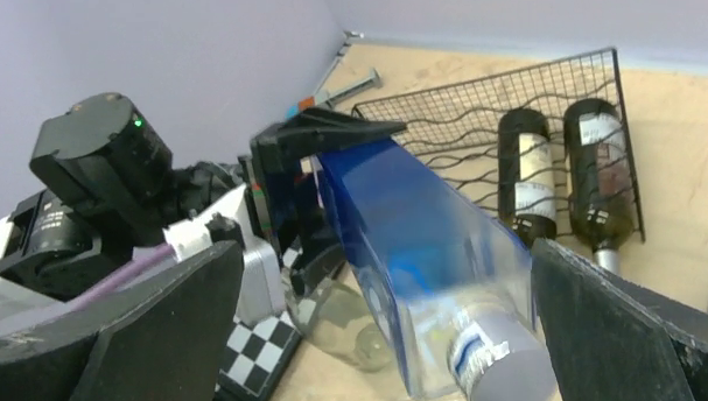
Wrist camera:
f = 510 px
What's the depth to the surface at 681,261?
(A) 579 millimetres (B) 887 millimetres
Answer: A
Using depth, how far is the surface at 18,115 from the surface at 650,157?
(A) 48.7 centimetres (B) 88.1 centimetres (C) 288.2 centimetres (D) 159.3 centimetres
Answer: B
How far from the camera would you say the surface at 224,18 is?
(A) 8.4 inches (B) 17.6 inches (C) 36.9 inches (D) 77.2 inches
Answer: C
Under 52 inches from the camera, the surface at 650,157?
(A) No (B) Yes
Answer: B
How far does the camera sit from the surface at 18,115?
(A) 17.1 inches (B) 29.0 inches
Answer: B
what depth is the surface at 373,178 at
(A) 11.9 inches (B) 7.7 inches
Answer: A
